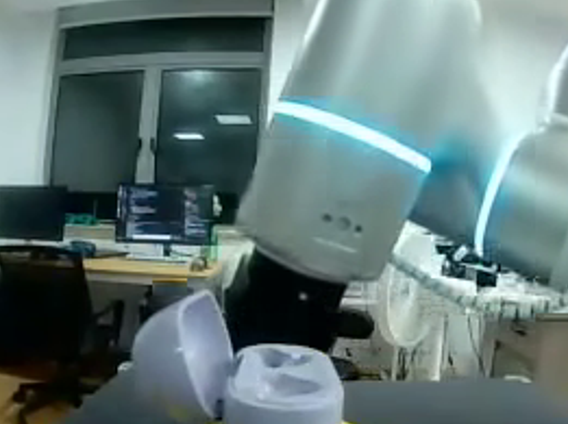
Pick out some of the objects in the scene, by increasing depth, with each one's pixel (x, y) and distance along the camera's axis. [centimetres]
- white fan: [405, 312]; 126.1 cm
- computer monitor: [146, 214]; 250.9 cm

